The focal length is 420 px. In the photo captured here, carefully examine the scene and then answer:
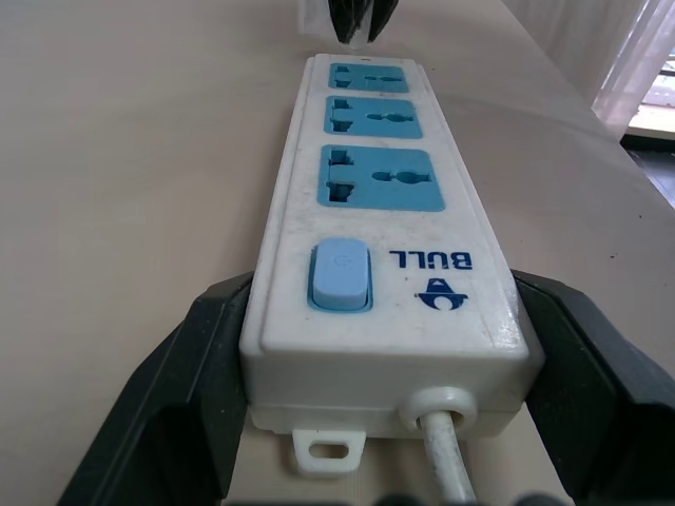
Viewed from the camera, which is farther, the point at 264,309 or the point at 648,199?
the point at 648,199

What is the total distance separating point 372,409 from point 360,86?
0.131 meters

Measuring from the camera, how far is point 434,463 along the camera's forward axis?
74mm

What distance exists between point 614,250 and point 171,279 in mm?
154

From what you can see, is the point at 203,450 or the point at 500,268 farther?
the point at 500,268

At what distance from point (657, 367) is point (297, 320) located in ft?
0.187

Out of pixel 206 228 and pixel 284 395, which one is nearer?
pixel 284 395

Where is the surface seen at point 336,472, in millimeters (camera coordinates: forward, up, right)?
(88, -47, 0)

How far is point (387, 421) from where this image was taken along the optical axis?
0.085 meters

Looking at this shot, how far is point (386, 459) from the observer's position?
0.092 m

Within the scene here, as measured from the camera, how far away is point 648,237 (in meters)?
0.158

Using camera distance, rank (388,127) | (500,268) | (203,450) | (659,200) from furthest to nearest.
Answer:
(659,200) → (388,127) → (500,268) → (203,450)

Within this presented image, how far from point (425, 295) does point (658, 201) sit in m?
0.159

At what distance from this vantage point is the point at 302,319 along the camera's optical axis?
75mm

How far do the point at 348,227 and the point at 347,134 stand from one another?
0.050 m

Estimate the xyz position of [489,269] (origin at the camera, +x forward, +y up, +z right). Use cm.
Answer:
(8.7, -0.3, 3.2)

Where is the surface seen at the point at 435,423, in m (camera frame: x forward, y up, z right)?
(0.077, -0.031, 0.018)

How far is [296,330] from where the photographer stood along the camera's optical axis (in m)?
0.073

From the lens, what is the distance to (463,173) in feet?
0.392

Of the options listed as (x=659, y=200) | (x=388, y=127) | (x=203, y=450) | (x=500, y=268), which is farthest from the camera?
(x=659, y=200)

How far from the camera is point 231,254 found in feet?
0.438

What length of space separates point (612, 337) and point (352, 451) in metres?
0.055

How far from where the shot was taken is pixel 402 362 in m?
0.073
